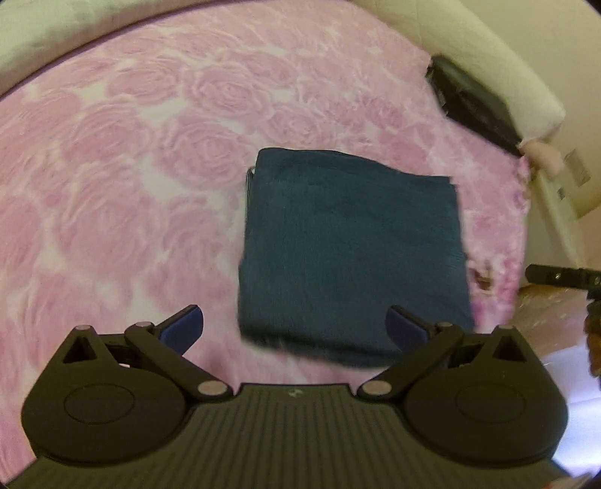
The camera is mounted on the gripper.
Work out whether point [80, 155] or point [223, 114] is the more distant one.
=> Measured from the camera, the farther of point [80, 155] and point [223, 114] is point [223, 114].
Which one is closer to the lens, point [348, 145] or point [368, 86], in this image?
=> Weighing point [348, 145] against point [368, 86] for camera distance, the nearer is point [348, 145].
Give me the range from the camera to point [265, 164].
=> Point [265, 164] lies at roughly 0.325 metres from the camera.
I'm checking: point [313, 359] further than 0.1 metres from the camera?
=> Yes
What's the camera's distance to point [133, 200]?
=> From the lens, point [133, 200] is about 0.282 metres away.
